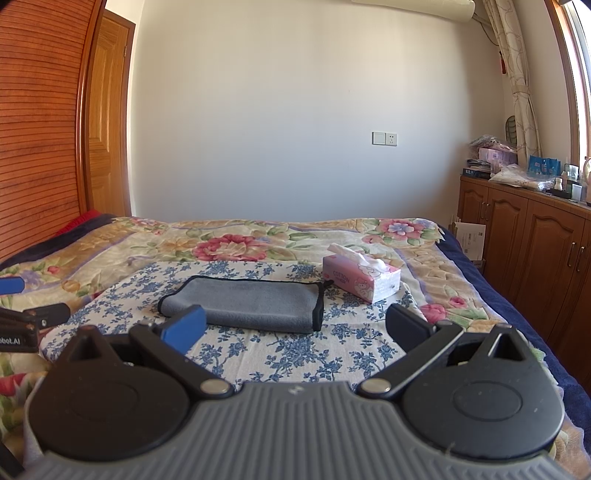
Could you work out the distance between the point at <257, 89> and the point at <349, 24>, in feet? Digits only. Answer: 2.7
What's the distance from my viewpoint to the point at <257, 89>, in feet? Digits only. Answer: 5.3
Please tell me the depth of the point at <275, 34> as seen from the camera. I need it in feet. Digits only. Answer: 4.8
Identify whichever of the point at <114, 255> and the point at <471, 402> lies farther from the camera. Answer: point at <114, 255>
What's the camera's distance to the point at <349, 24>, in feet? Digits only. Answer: 4.6
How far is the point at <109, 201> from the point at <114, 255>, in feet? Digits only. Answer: 4.1
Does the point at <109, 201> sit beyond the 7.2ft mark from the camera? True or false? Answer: False.
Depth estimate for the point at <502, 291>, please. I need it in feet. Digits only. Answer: 3.7
